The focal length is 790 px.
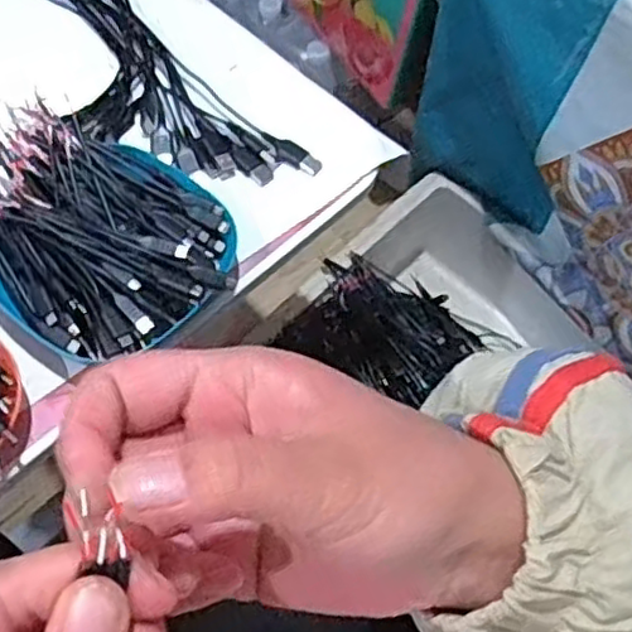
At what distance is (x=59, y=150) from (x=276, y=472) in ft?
1.11

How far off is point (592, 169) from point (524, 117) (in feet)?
0.28

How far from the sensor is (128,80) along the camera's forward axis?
0.56m

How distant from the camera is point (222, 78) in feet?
1.93

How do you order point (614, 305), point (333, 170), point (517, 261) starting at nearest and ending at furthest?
point (333, 170) → point (614, 305) → point (517, 261)

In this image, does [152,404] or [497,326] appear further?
[497,326]

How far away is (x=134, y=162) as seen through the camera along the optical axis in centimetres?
49.6

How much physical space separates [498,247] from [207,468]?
0.85m

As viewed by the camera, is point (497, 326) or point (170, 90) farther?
point (497, 326)

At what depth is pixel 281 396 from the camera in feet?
0.75

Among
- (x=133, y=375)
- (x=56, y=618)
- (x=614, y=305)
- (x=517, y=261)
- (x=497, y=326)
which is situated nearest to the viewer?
(x=56, y=618)

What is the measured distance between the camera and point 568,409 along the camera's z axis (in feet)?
0.89

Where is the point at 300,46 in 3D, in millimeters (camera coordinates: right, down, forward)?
(-19, -353, 1015)

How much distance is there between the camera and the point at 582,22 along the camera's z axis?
0.70 metres

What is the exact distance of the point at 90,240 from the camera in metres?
0.46

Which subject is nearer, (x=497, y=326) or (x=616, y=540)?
(x=616, y=540)

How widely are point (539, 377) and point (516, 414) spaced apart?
1.6cm

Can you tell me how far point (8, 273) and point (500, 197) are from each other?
0.68 metres

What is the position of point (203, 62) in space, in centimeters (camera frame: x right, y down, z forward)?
(-8.6, -19.5, 59.3)

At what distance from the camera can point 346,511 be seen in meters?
0.21

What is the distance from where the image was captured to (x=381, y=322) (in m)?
0.84

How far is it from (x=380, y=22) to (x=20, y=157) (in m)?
0.56

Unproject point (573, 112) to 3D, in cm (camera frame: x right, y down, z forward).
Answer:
(24.6, -19.5, 76.3)
